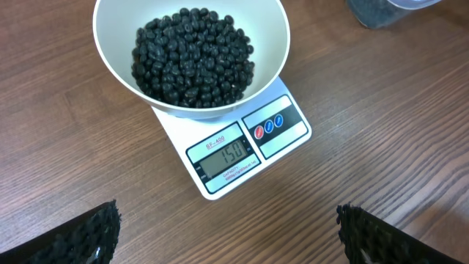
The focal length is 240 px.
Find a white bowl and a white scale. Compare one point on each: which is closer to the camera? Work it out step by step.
White bowl: pixel (121, 15), depth ≈ 22.2 cm
White scale: pixel (229, 146), depth ≈ 26.5 cm
Compare the depths: 22.2 < 26.5
Closer: white bowl
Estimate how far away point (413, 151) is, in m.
0.326
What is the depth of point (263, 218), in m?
0.269
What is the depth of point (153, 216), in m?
0.251
